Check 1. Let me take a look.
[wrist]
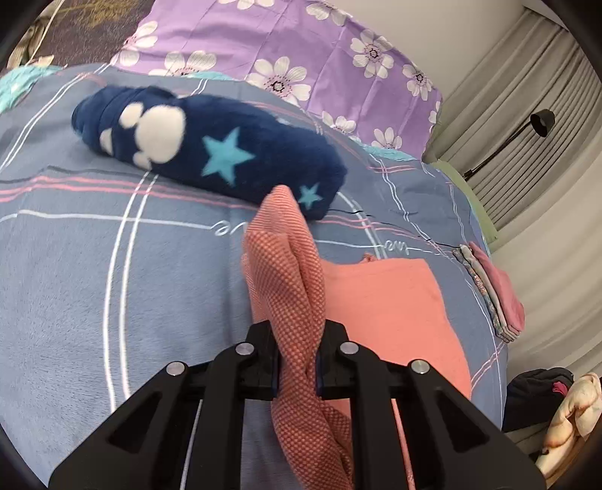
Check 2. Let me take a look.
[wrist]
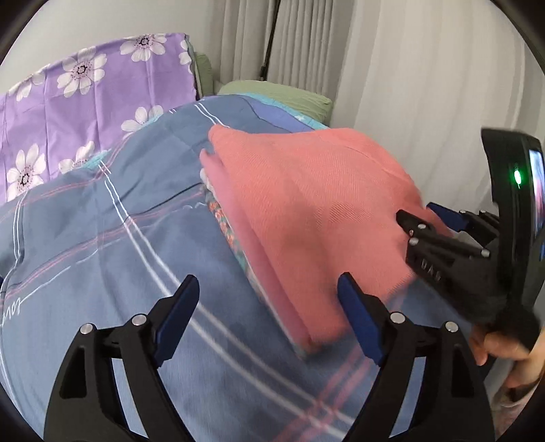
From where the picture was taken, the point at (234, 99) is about 54.0 centimetres away.
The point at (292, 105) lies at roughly 60.3 centimetres from the camera.
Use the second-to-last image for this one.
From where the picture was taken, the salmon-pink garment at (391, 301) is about 27.2 centimetres away.
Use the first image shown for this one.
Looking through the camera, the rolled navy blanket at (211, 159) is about 20.8 centimetres away.
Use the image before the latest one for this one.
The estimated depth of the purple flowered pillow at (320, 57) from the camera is 67.8 centimetres.
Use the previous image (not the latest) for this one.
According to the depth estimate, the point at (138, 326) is 13.1 centimetres from the camera.
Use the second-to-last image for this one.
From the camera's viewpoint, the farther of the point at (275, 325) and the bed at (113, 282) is the bed at (113, 282).
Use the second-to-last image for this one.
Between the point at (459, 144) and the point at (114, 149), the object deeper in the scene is the point at (459, 144).
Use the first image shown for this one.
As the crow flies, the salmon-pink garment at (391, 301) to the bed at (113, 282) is 29.9 centimetres.
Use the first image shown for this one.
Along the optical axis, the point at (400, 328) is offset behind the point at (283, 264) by 16.6 centimetres.
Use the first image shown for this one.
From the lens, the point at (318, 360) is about 7.6 centimetres away.
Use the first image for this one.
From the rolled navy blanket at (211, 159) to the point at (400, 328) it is 28.9 centimetres.
